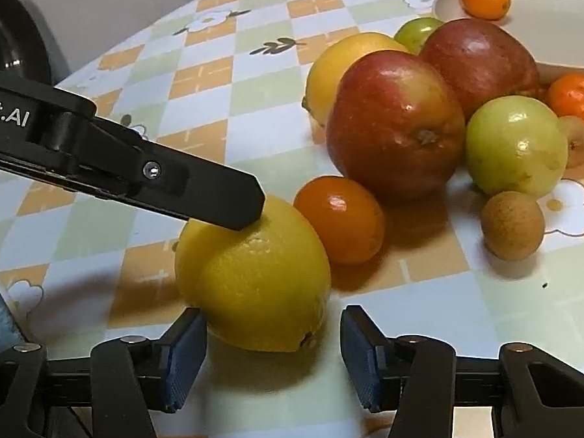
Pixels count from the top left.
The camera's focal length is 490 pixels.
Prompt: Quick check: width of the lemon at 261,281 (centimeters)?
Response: 5.1 cm.

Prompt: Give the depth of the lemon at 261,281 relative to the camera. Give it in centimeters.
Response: 15.4 cm.

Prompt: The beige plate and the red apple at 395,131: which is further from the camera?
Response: The beige plate.

